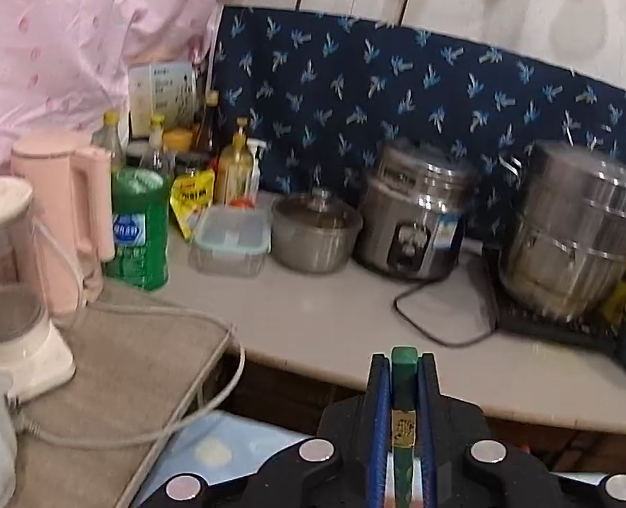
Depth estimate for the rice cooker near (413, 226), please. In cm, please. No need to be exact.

About 83 cm.

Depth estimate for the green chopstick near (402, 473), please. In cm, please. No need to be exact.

About 11 cm.

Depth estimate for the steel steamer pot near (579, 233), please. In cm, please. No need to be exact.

About 66 cm.

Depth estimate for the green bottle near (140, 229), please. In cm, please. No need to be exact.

About 66 cm.

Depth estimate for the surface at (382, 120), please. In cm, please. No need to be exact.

About 104 cm.

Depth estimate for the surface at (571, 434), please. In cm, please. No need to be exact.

About 72 cm.

